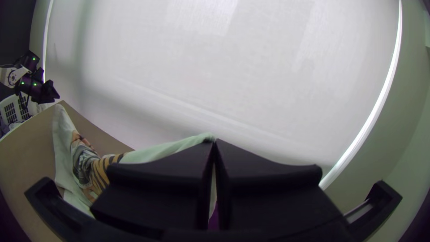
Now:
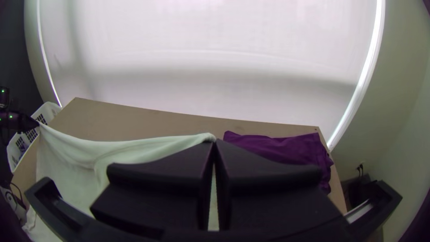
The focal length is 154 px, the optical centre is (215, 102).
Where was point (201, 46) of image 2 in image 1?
[205, 111]
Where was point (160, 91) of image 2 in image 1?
[151, 135]
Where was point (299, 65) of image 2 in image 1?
[288, 147]
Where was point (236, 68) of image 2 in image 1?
[232, 139]
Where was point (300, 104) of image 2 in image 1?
hidden
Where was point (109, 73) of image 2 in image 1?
[103, 95]
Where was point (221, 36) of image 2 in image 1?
[228, 108]
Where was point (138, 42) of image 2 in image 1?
[143, 81]
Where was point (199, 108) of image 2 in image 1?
hidden
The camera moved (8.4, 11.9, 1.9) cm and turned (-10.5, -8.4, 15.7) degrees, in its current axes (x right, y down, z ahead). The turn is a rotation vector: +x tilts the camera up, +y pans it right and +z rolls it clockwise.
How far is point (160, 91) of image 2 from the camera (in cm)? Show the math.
Same point in image 1: (151, 135)
Lens distortion: too large to triangulate
Depth by eye ≈ 59.2 cm
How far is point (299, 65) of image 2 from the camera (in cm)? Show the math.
Same point in image 1: (288, 147)
Lens distortion: too large to triangulate
Depth by eye ≈ 47.5 cm
